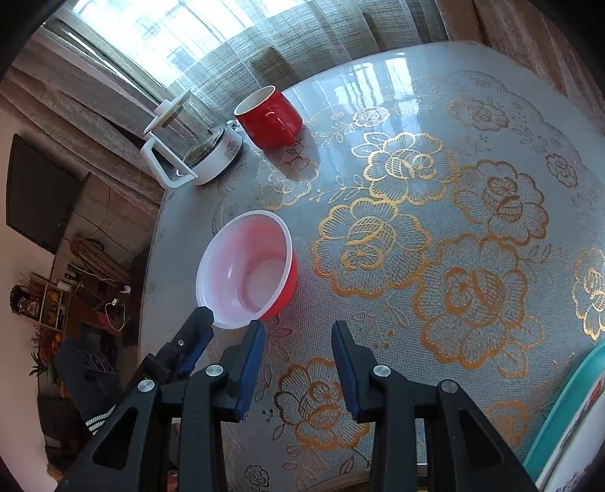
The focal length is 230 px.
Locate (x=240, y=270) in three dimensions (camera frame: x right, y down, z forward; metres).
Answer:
(-0.064, 0.007, 0.258)

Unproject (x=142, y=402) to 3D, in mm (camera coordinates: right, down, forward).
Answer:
(-50, 45, 53)

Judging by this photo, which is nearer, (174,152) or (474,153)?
(474,153)

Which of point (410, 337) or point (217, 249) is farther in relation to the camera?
point (217, 249)

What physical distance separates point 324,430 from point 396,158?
0.955ft

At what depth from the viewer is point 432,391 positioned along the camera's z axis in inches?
2.55

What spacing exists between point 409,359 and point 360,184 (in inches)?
7.38

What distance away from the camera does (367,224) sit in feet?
0.73

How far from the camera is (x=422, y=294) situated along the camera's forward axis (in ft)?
0.57

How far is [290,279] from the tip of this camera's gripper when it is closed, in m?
0.07

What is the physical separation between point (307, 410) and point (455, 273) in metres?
0.18

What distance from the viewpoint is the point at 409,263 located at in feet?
0.62

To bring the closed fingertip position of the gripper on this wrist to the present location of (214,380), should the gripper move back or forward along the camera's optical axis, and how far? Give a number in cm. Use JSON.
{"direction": "back", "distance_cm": 6.0}

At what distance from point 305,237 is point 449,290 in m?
0.16

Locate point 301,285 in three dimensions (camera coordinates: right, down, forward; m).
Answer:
(0.004, 0.021, 0.231)

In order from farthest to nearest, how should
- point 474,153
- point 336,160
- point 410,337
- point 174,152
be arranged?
1. point 174,152
2. point 336,160
3. point 474,153
4. point 410,337

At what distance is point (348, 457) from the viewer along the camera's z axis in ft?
0.47

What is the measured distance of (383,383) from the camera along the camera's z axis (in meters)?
0.07

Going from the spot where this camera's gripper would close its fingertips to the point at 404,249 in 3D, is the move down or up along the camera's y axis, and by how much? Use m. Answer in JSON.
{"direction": "up", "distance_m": 0.050}

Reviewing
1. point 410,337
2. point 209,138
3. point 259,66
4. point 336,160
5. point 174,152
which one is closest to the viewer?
point 410,337

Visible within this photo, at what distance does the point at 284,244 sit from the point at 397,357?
14.0cm

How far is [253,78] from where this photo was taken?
1.952 ft

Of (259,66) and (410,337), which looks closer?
(410,337)

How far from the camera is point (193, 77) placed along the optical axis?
54.5 centimetres

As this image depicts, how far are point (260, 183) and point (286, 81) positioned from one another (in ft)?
1.99

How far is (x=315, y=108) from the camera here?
35.2cm

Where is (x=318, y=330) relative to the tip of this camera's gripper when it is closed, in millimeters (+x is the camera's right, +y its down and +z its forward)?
(18, 24, 76)
